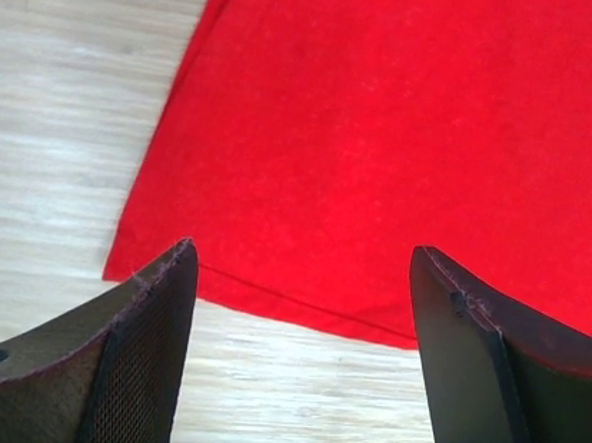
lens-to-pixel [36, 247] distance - 296 millimeters
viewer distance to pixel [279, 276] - 311 millimeters
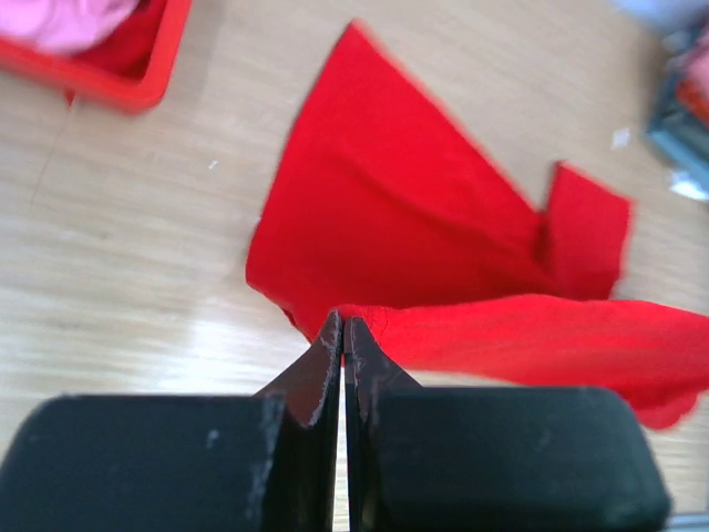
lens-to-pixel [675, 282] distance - 652 millimeters
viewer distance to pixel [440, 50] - 470 millimeters
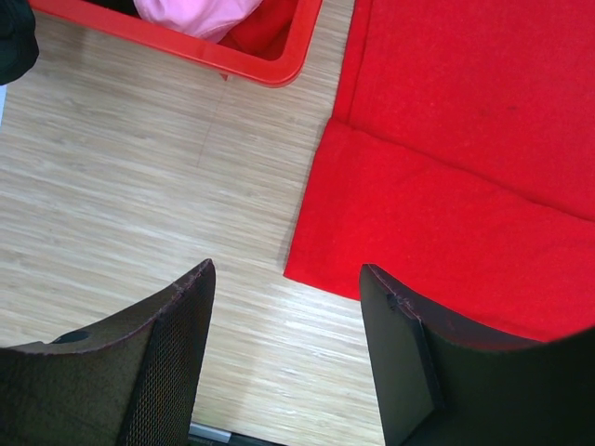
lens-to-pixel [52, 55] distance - 296 millimeters
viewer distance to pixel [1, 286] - 324 millimeters
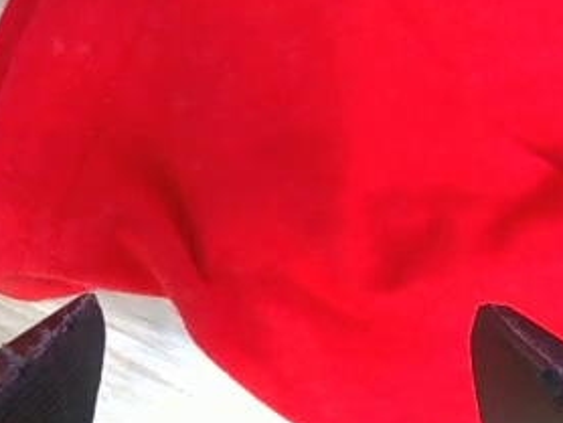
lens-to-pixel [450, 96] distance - 200 millimeters
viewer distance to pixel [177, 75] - 185 millimeters
